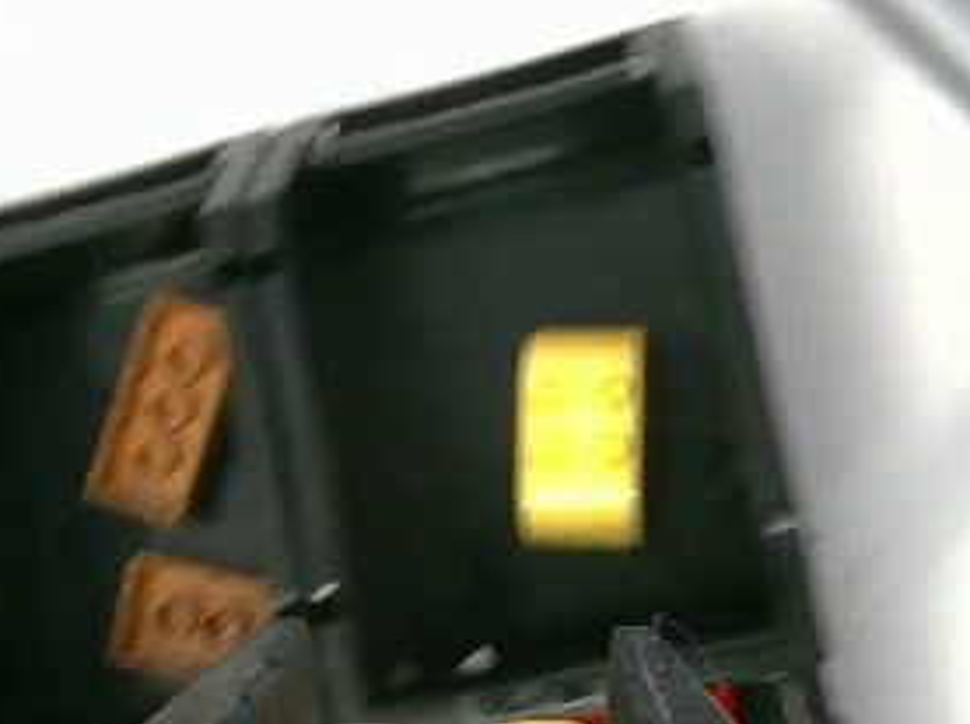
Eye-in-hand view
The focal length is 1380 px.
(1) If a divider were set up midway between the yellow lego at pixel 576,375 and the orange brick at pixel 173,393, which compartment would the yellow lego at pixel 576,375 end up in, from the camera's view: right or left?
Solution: right
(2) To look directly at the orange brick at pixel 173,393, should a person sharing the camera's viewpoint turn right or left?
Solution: left
